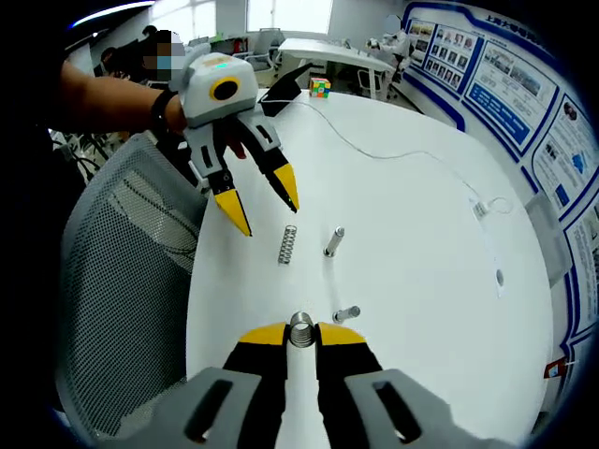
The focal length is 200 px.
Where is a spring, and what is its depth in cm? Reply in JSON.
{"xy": [285, 252], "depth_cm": 25.5}
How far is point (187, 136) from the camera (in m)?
0.155
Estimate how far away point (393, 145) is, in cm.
42.6
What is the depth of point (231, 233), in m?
0.266
